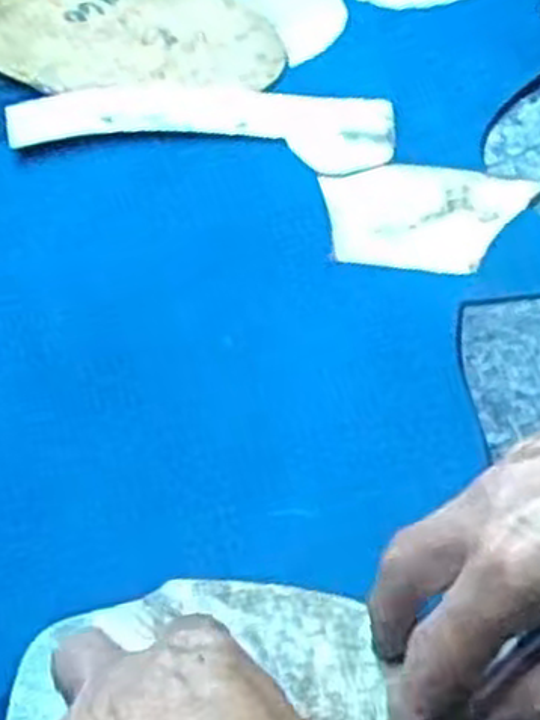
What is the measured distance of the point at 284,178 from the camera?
54.2cm

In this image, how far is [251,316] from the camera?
49.8 cm

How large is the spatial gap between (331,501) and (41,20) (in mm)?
377

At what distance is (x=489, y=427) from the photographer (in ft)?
1.440

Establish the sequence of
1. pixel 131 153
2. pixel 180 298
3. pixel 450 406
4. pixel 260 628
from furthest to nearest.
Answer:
pixel 131 153
pixel 180 298
pixel 450 406
pixel 260 628

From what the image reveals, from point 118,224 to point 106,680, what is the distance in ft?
0.942

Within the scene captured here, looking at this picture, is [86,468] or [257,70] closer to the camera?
[86,468]

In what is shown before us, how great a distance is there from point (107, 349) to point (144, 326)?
0.020m

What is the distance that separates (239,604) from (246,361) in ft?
0.367

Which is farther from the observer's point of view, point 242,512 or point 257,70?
point 257,70

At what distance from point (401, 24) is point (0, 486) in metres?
0.331

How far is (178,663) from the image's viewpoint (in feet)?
1.011

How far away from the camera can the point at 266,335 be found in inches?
19.24

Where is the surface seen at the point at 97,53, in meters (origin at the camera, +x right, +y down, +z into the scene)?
(-0.102, -0.179, 0.623)

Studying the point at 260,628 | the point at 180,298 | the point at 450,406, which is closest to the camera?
the point at 260,628

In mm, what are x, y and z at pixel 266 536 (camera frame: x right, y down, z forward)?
(-1, 67, 428)

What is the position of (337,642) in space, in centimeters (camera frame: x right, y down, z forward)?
(2.4, 9.9, 39.8)

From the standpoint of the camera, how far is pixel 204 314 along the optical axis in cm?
50.5

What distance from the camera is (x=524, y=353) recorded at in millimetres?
456

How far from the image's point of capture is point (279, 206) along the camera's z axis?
1.750ft

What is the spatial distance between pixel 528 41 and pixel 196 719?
0.404m

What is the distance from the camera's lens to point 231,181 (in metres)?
0.551
